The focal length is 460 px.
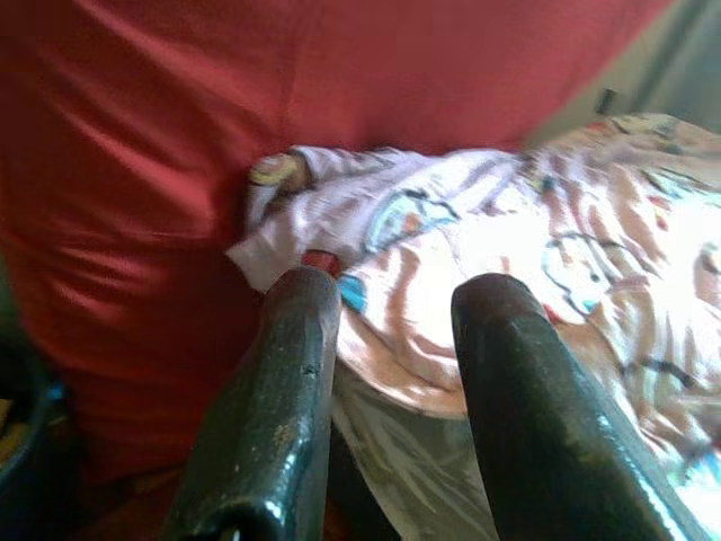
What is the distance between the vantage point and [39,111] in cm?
37.5

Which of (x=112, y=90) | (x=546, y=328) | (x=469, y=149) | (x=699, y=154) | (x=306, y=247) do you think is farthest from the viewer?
(x=699, y=154)

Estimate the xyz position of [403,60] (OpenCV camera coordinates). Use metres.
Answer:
(0.051, -0.257, 0.547)

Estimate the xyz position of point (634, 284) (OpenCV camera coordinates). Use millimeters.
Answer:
(289, 14, 475)

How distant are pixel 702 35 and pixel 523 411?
1661 millimetres

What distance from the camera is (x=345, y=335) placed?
19.71 inches

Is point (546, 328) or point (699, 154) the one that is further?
point (699, 154)

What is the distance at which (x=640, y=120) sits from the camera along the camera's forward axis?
47.02 inches

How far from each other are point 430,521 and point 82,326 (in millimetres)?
483

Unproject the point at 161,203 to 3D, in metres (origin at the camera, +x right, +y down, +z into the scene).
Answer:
(-0.221, -0.075, 0.496)

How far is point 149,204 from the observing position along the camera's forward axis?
48.9 centimetres

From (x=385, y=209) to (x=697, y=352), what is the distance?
37.2cm

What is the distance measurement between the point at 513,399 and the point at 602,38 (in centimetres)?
84.6

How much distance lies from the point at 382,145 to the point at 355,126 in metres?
0.078

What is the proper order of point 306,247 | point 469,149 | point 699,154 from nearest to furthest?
point 306,247 → point 469,149 → point 699,154

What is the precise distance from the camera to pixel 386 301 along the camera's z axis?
525mm

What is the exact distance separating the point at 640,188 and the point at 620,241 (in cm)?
25.0

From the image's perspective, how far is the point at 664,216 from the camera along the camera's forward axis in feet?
2.726

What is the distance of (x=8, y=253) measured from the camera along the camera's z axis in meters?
0.485

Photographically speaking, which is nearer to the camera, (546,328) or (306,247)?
(546,328)

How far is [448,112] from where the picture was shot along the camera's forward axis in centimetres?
69.2

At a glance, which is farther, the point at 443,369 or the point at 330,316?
the point at 443,369

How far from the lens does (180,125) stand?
0.444 meters
